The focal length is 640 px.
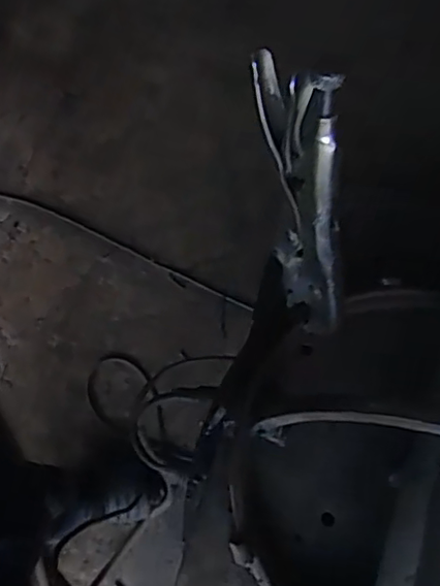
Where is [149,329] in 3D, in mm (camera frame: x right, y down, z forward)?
(-144, 74, 1288)

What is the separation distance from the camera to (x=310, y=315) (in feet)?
1.203

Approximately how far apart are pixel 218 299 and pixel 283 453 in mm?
940

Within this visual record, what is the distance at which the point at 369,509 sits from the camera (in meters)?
0.366

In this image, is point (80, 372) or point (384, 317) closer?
point (384, 317)

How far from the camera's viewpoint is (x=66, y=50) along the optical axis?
1505 mm

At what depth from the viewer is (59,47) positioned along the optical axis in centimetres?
150.8

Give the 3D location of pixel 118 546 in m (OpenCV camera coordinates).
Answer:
(-0.179, 0.444, 1.116)

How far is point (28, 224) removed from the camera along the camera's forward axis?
1.318 metres

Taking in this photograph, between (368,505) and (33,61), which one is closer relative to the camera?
(368,505)

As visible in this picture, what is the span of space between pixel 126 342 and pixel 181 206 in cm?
32.7

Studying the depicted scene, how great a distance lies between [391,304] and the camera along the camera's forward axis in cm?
41.1

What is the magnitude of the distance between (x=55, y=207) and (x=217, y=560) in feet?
3.742

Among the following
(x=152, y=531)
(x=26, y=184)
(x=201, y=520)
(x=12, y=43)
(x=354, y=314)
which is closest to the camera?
(x=201, y=520)

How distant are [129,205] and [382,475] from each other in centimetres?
110.3

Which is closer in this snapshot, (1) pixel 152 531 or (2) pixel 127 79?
(1) pixel 152 531

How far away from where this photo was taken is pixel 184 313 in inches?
50.99

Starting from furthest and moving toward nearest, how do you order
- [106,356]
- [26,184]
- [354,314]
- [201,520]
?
[26,184]
[106,356]
[354,314]
[201,520]

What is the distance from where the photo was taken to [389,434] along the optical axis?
1.248ft

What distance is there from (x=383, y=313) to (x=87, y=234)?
1.007 meters

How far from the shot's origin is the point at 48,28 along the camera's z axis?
59.40 inches

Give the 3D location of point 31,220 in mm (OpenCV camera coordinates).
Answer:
(-398, -154, 1321)

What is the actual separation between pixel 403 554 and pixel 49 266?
1090mm
